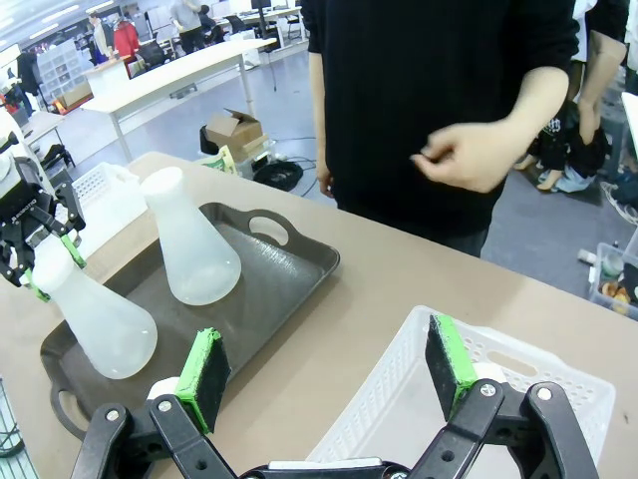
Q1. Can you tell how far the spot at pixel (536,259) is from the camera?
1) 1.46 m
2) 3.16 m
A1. 1) 1.46 m

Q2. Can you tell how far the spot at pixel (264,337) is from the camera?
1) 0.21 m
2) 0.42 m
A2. 2) 0.42 m

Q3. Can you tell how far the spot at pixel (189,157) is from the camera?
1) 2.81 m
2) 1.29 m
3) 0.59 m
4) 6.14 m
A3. 1) 2.81 m

